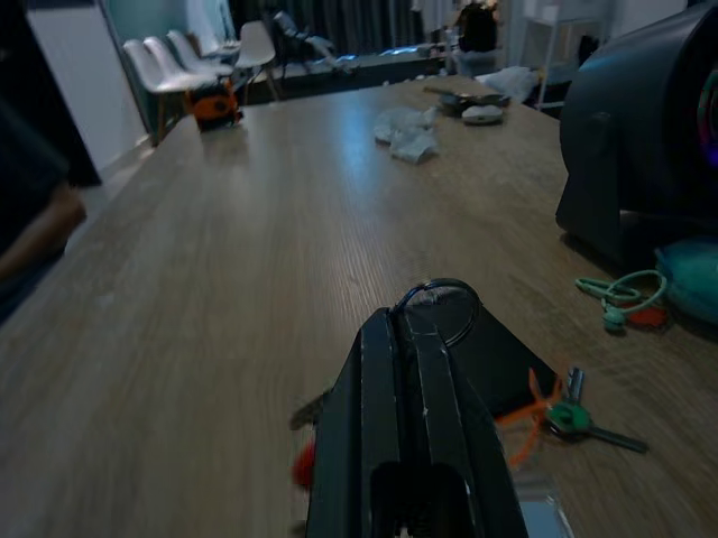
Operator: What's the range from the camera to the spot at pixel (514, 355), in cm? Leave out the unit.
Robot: 27.1
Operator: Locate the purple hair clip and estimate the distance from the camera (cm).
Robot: purple hair clip not visible
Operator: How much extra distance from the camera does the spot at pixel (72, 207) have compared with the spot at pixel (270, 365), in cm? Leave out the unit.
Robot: 52.8
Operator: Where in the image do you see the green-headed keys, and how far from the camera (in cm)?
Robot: (578, 417), 23.1 cm
